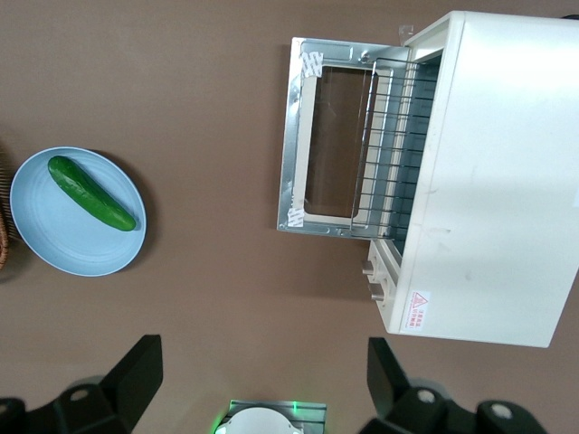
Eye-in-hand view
How much farther off is point <61, 286> than the open door located at <295, 135>?
(A) 25.5 cm (B) 12.2 cm
B

60 cm — is the oven located at <489, 181> closer than that to the camera?
(A) Yes (B) No
A

Can you measure the open door located at <295, 135> to the plate located at <53, 243>?
(A) 46.3 cm (B) 79.7 cm (C) 137.2 cm (D) 26.9 cm
A

